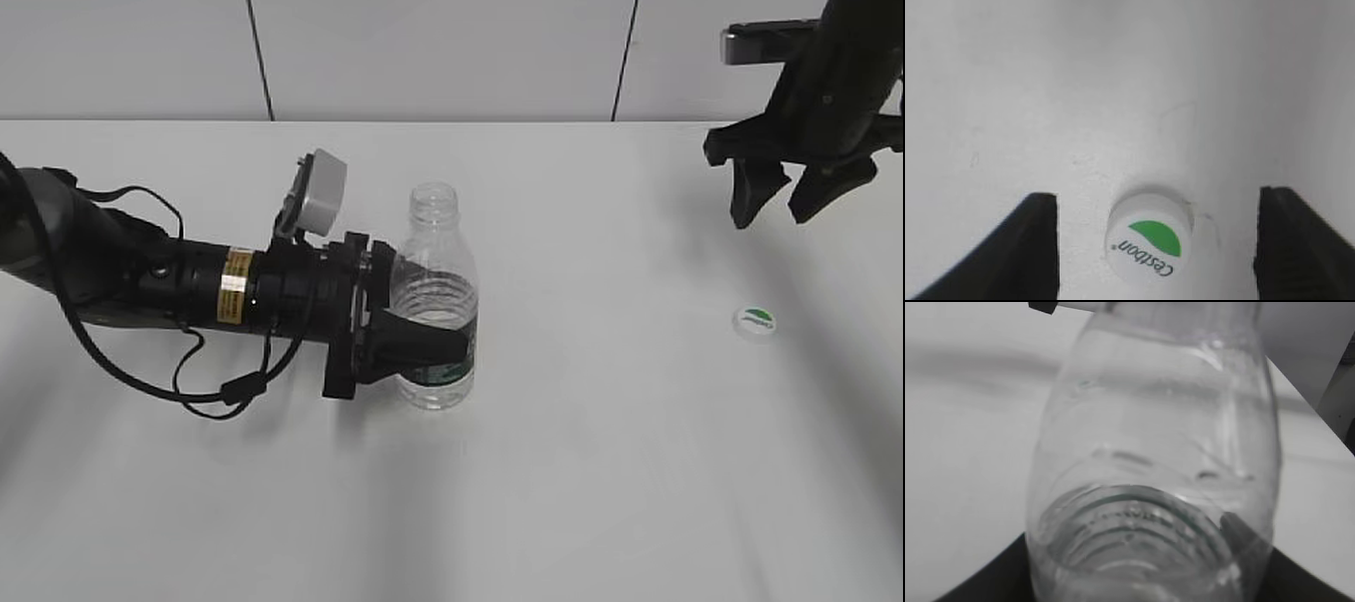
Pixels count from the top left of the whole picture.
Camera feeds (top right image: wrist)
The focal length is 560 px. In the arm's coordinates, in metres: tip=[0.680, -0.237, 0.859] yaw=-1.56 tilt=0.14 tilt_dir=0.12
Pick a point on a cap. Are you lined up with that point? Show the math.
Cap: pixel (1149, 238)
Where the gripper would land: (1160, 116)
Offset right in the image ≈ -0.004 m
Offset up in the image ≈ -0.041 m
Image right, in the arm's axes = (cos(yaw), sin(yaw)) = (cos(-1.56), sin(-1.56)) = (0.011, -1.000)
Image up, in the arm's axes = (-sin(yaw), cos(yaw)) = (1.000, 0.011)
Move = offset right * image right + offset up * image up = -0.004 * (0.011, -1.000) + (-0.041) * (1.000, 0.011) = (-0.041, 0.004) m
Goal = tip + move = (0.680, -0.237) + (-0.041, 0.004) = (0.639, -0.233) m
Length of the move = sqrt((-0.041)^2 + 0.004^2) = 0.041 m
Lined up (within 0.02 m)? 0.041 >= 0.02, so no
